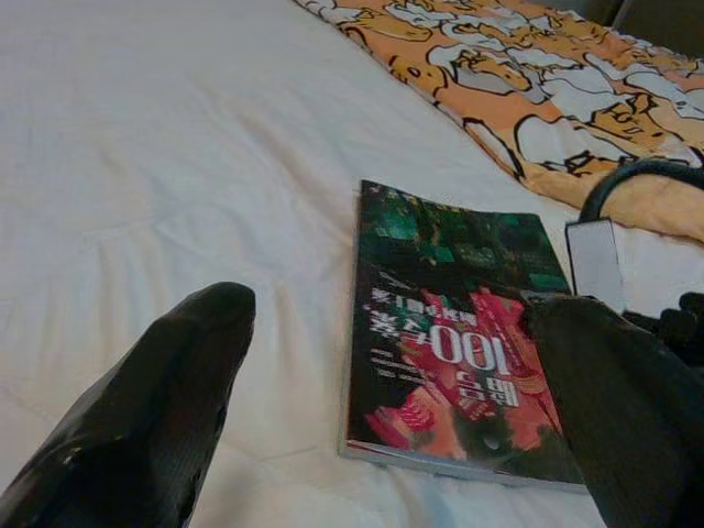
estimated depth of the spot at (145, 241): 27 centimetres.
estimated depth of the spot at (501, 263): 30 centimetres.
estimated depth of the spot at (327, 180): 36 centimetres.
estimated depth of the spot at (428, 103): 52 centimetres.
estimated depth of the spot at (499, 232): 33 centimetres.
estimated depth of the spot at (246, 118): 42 centimetres.
